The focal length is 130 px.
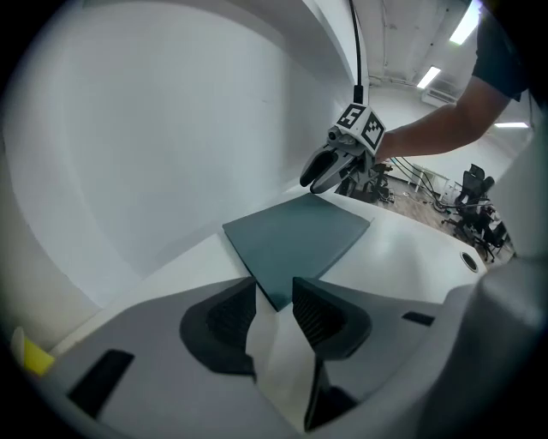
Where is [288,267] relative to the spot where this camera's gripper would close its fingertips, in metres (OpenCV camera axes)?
(0.008, 0.003, 0.024)

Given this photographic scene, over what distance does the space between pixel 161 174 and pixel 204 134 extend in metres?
0.148

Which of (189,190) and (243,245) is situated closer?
(243,245)

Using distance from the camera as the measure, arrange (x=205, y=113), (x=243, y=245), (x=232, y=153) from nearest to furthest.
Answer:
(x=243, y=245) < (x=205, y=113) < (x=232, y=153)

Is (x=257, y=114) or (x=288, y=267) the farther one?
(x=257, y=114)

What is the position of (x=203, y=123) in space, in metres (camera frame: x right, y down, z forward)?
(-0.181, -0.235, 0.265)

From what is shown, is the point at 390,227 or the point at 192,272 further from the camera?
the point at 390,227

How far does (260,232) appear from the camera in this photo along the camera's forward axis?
16.8cm

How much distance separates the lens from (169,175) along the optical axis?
0.249m

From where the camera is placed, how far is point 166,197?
0.259 meters

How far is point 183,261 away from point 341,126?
1.154 ft

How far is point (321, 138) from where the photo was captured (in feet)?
3.055

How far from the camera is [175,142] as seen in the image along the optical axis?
23.2cm

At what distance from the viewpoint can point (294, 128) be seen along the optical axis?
1.930 feet

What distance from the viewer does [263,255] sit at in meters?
0.143

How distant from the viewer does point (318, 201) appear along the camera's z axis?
261mm

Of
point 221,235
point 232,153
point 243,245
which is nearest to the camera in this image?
point 243,245

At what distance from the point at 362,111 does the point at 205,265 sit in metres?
0.341

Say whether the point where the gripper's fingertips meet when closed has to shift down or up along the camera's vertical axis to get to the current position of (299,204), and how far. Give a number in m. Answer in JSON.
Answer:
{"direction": "up", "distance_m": 0.075}

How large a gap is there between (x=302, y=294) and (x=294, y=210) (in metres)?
0.160

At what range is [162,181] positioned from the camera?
0.783ft

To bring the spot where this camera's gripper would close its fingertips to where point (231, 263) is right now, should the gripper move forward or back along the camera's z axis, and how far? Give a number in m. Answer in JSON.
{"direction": "forward", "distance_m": 0.043}

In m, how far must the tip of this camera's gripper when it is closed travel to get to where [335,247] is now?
0.081

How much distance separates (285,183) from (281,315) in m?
0.666

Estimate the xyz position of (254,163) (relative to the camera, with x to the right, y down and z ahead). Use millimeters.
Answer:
(-74, -198, 465)

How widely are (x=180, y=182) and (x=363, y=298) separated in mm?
381

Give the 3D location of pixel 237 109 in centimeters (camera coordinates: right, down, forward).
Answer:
(-11.2, -32.4, 32.0)
